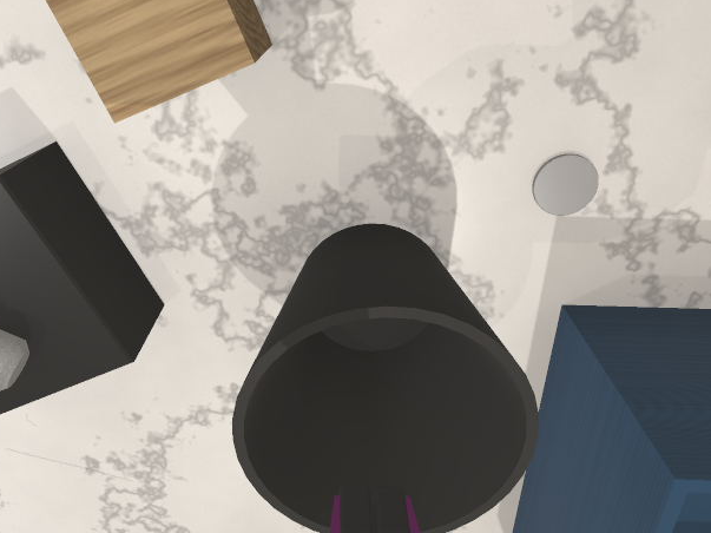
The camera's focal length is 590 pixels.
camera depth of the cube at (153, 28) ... 14.5 centimetres
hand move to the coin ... Right: 7.2 centimetres, then up: 3.0 centimetres, then forward: 10.8 centimetres
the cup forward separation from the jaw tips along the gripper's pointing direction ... 8.7 centimetres
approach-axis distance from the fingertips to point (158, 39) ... 7.2 centimetres
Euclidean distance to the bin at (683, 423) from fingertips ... 10.3 centimetres
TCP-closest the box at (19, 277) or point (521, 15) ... The box at (19, 277)
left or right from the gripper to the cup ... Right
